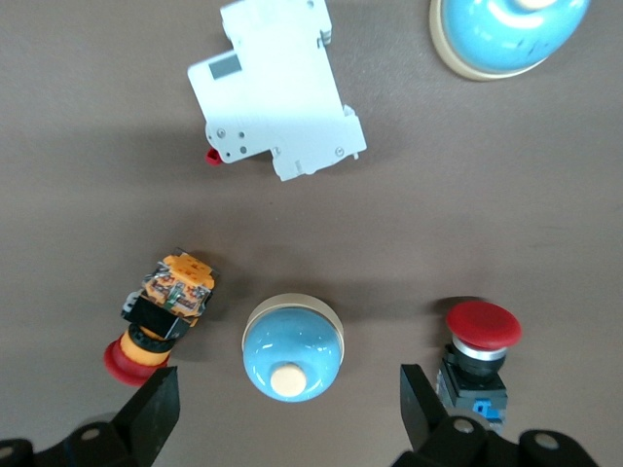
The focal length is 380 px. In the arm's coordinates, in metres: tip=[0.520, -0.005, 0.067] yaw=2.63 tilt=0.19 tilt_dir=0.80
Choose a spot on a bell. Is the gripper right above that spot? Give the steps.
Bell: at (292, 348)
Going straight down, the gripper lands at: (298, 309)
Offset right in the image ≈ -0.003 m
Offset up in the image ≈ -0.015 m
Image right, in the arm's axes = (cos(yaw), sin(yaw)) = (cos(2.63), sin(2.63)) = (-0.872, 0.490)
Image up, in the arm's axes = (-sin(yaw), cos(yaw)) = (-0.490, -0.872)
Move = offset right * image right + offset up * image up = -0.003 * (-0.872, 0.490) + (-0.015) * (-0.490, -0.872) = (0.010, 0.012) m
Target = tip + move = (0.520, -0.005) + (0.010, 0.012) = (0.530, 0.007) m
Distance to move = sqrt(0.010^2 + 0.012^2) = 0.016 m
Lined up (within 0.02 m)? 0.016 < 0.02, so yes
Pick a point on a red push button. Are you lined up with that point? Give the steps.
Red push button: at (477, 354)
Going straight down, the gripper lands at: (298, 309)
Offset right in the image ≈ 0.097 m
Offset up in the image ≈ -0.016 m
Image right, in the arm's axes = (cos(yaw), sin(yaw)) = (cos(2.63), sin(2.63)) = (-0.872, 0.490)
Image up, in the arm's axes = (-sin(yaw), cos(yaw)) = (-0.490, -0.872)
Move = offset right * image right + offset up * image up = 0.097 * (-0.872, 0.490) + (-0.016) * (-0.490, -0.872) = (-0.077, 0.061) m
Target = tip + move = (0.520, -0.005) + (-0.077, 0.061) = (0.443, 0.056) m
Distance to move = sqrt((-0.077)^2 + 0.061^2) = 0.098 m
Lined up (within 0.02 m)? 0.098 >= 0.02, so no
